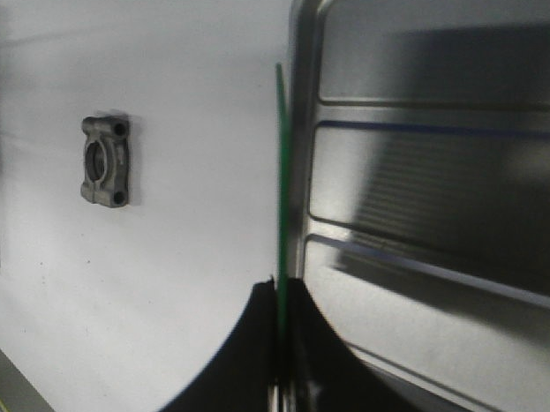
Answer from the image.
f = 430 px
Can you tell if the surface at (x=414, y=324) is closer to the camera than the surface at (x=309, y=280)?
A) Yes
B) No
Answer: A
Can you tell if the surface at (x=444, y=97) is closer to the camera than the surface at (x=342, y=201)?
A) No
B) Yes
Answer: B
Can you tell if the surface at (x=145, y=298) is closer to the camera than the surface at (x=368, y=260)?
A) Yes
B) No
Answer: B
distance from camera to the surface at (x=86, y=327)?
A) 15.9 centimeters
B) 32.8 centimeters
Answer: B
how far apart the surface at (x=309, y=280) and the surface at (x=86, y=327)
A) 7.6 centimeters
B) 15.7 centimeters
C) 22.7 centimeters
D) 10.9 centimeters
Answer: C
